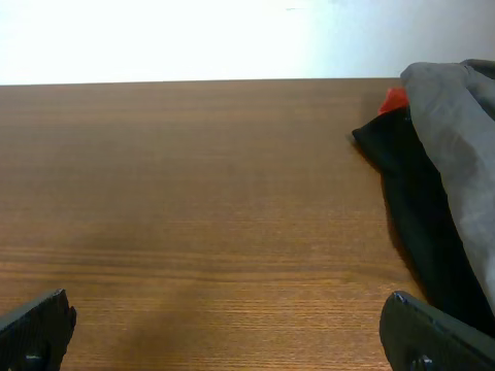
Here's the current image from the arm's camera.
Quick one: fingertip distance to the grey garment seen at (487, 135)? No need to be exact. Write numbers in words.

Three hundred seven millimetres.

